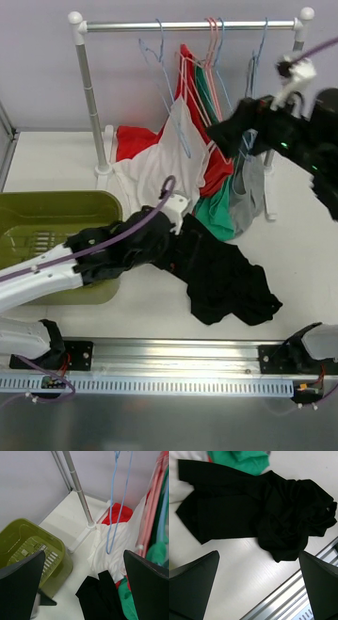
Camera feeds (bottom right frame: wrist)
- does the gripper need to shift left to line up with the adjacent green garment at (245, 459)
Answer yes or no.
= Yes.
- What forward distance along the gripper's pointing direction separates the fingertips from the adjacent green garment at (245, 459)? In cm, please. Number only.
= 24.5
